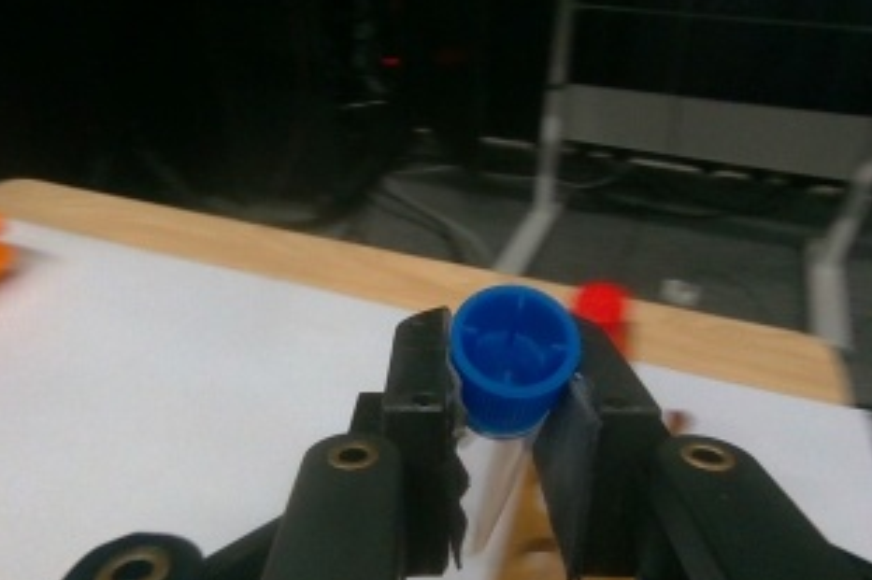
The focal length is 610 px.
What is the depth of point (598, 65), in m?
1.710
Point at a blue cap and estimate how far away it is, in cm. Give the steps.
Pixel: (514, 334)
Endpoints: (515, 287), (515, 435)
Span in the image = 435 - 287 = 148 px
Actual span ≈ 2.3 cm
Depth = focal length · actual span / span in the image = 610 · 2.3 / 148 = 9.5 cm
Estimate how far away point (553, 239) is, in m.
1.734
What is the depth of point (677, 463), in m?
0.069
